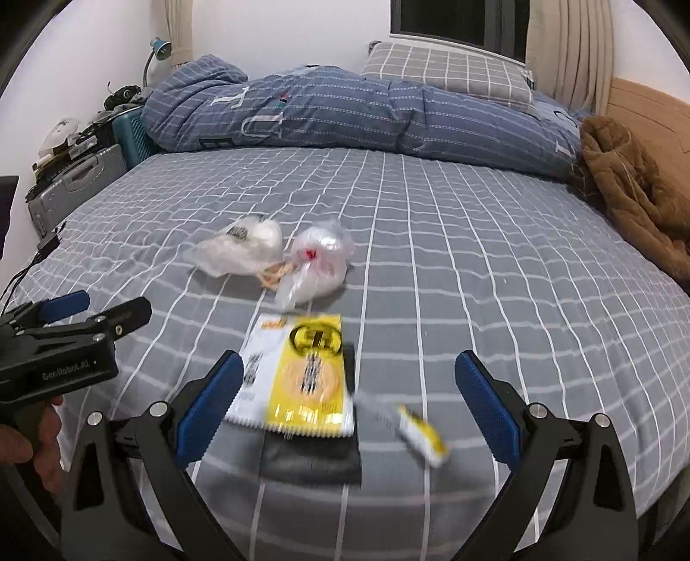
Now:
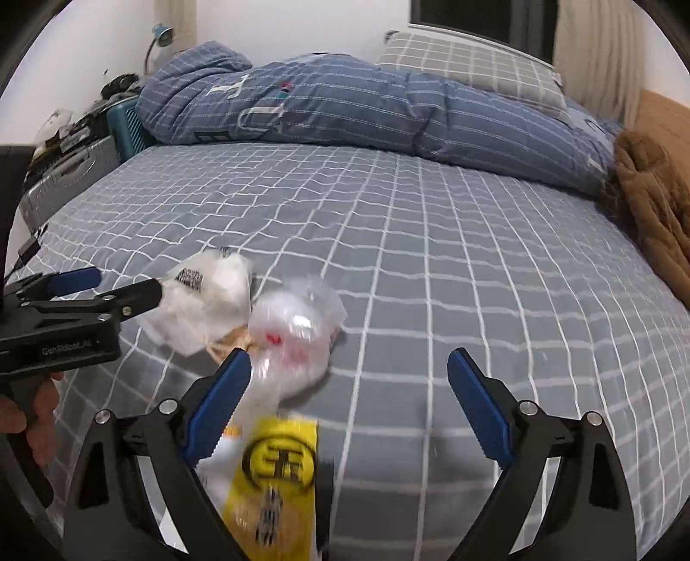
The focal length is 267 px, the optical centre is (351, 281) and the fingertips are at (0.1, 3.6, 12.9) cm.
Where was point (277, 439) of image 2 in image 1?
[313, 325]
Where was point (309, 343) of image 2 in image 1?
[335, 254]
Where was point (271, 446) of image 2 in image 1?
[310, 329]
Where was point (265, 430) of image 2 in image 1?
[304, 322]
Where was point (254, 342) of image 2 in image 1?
[292, 268]
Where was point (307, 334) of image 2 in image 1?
[334, 247]
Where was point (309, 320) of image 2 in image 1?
[334, 240]
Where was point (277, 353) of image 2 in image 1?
[313, 264]
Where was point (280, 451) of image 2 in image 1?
[316, 332]
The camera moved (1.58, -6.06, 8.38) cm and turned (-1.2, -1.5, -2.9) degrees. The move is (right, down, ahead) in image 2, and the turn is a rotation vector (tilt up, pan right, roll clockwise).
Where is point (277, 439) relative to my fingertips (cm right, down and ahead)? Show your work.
Same point in image 1: (313, 325)
Lens distortion: too large to triangulate
Depth ≈ 12.9 cm
Right of the camera ≈ -4.2 cm
Down from the camera ≈ 9.0 cm
From the fingertips = (right, down, depth) − fingertips = (-4.2, 9.0, 12.9) − (0.1, 3.6, 12.9) = (-4.3, 5.4, 0.0) cm
Between the fingers? no
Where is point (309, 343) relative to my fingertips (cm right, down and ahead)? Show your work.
Same point in image 1: (335, 254)
Lens distortion: small
Corrected for the turn = (335, 254) rotated by (1.2, 1.5, 2.9) degrees = (344, 248)
Disparity in y = 248 − 343 = -95 px
Pixels from centre = 248 − 281 = -33 px
Depth = (focal length × move down − pixels from centre × move ahead) / disparity = (267 × (-6.06) − (-33) × 8.38) / (-95) = (-1618.02 − (-276.54)) / (-95) = -1341.48 / (-95) = 14.1 cm
Right of the camera ≈ -2.3 cm
Down from the camera ≈ 3.4 cm
From the fingertips = (right, down, depth) − fingertips = (-2.3, 3.4, 14.1) − (0.1, 3.6, 12.9) = (-2.4, -0.2, 1.2) cm
Between the fingers? maybe
